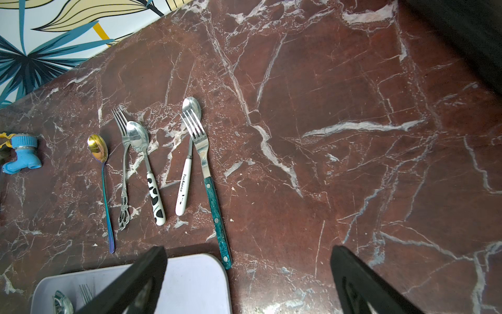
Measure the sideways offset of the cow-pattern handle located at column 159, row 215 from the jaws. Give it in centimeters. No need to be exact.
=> left: 13
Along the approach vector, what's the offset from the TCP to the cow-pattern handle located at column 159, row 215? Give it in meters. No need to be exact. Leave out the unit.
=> 0.14
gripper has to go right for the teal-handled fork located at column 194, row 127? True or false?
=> false
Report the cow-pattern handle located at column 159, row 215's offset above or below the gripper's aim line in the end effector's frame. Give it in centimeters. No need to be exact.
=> down: 11
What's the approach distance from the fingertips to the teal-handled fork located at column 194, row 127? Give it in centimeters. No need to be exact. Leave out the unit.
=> 21
